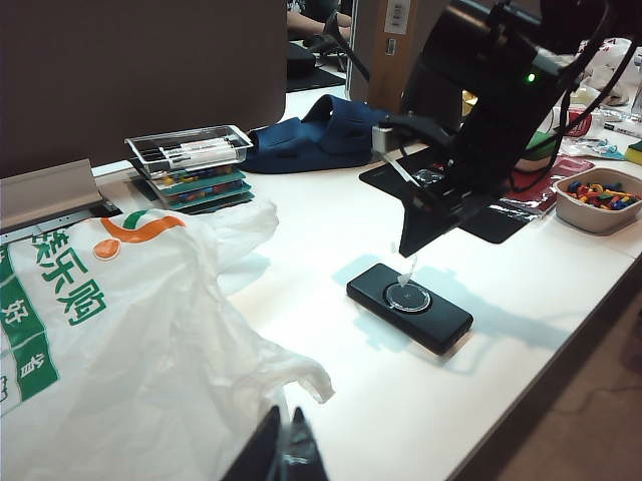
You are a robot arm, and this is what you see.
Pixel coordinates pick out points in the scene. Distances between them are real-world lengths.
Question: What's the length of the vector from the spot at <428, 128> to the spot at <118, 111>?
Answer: The distance is about 21.1 inches.

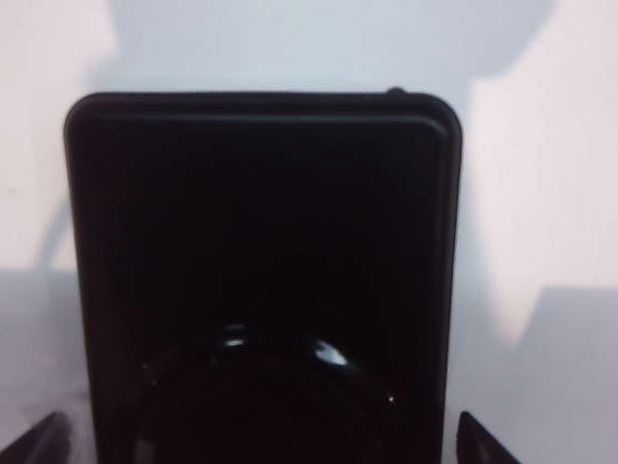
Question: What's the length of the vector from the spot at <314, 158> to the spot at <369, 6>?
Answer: The distance is about 1.3 inches.

